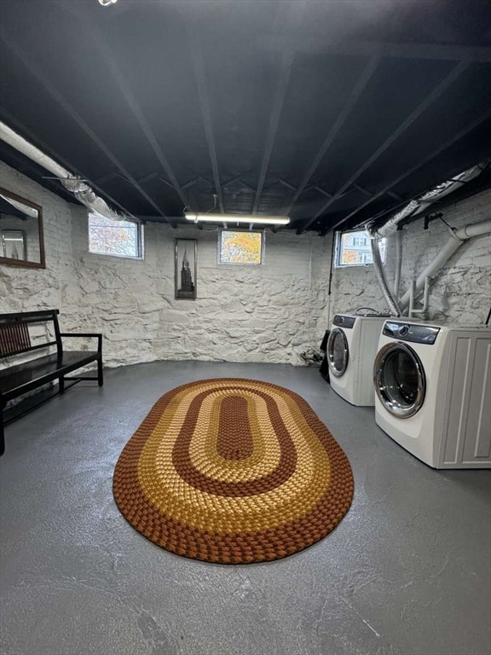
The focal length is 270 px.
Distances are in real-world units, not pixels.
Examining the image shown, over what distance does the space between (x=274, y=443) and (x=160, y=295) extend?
3388 mm

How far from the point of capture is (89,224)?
155 inches

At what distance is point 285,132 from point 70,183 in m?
2.17

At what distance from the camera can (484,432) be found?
6.14 feet

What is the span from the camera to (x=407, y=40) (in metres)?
1.21

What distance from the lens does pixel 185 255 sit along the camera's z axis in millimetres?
4645

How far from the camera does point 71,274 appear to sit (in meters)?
3.79

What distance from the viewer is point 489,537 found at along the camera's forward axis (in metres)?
1.34

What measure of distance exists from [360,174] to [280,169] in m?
0.76

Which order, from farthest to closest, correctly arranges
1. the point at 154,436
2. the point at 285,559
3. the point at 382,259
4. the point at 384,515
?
the point at 382,259
the point at 154,436
the point at 384,515
the point at 285,559

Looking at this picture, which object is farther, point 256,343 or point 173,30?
point 256,343

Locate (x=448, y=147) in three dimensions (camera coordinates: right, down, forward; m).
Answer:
(1.64, -1.45, 2.18)

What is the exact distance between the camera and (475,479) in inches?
70.7

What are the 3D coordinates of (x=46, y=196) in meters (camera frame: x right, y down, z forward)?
(-2.36, -1.55, 3.21)

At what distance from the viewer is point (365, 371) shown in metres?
2.95

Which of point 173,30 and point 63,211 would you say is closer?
point 173,30

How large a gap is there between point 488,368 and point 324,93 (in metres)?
2.09

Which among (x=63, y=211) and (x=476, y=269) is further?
(x=63, y=211)

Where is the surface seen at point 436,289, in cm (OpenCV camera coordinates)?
(228, -45, 324)

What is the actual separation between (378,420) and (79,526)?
2.34 m

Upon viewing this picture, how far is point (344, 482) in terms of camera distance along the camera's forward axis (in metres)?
1.72

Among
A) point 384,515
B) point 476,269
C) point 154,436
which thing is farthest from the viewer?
point 476,269

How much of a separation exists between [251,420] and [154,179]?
2732mm
